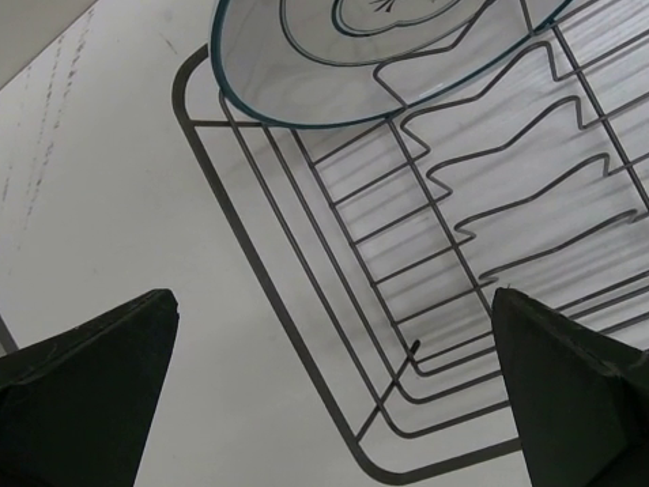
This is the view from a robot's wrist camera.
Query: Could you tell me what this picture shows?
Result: A robot gripper's view looks down at a wire dish rack on a pale surface, with a patterned plate at the top edge.
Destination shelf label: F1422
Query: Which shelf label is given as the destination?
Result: The destination shelf label is F1422.
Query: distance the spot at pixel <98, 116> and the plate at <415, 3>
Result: approximately 29.2cm
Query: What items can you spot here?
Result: I can see a wire dish rack, a plate with a dark teal rim, a pale surface and two black gripper fingers.
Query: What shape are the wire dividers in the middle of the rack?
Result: They are wavy, with bends and small kinks at their ends.
